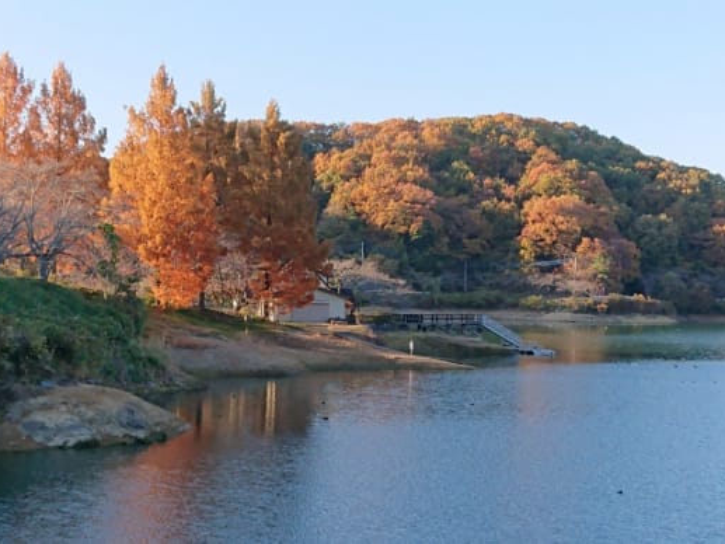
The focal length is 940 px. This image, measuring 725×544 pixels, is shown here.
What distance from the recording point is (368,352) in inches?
1919

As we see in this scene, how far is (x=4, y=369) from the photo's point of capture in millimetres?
25932

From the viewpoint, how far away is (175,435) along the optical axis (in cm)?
2810

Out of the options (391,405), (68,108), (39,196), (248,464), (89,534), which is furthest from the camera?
(68,108)

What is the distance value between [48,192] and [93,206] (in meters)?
2.96

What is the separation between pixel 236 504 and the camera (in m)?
20.6

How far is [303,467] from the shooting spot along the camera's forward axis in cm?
2446

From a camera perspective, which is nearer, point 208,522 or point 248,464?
point 208,522

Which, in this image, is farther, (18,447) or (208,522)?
(18,447)

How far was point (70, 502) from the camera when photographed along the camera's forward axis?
20.2m

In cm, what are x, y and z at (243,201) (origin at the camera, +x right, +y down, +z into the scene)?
(-648, -385, 5086)

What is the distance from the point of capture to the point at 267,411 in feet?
110

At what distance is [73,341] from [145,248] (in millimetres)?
15379

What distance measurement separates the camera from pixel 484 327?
6427cm

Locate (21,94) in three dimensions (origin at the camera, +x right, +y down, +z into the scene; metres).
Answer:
(-18.16, -9.45, 49.62)

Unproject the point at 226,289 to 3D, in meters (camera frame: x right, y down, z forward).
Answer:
(-7.59, 0.98, 52.21)

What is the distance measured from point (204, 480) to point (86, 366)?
10.7m

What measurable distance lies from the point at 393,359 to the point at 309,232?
908 cm

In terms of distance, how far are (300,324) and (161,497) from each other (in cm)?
3399

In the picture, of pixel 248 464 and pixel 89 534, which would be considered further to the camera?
pixel 248 464

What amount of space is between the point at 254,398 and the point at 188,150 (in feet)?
53.0

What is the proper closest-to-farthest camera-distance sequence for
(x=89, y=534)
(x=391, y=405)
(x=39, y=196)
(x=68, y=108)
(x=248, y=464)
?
1. (x=89, y=534)
2. (x=248, y=464)
3. (x=391, y=405)
4. (x=39, y=196)
5. (x=68, y=108)

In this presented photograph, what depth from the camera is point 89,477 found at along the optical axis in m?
22.5
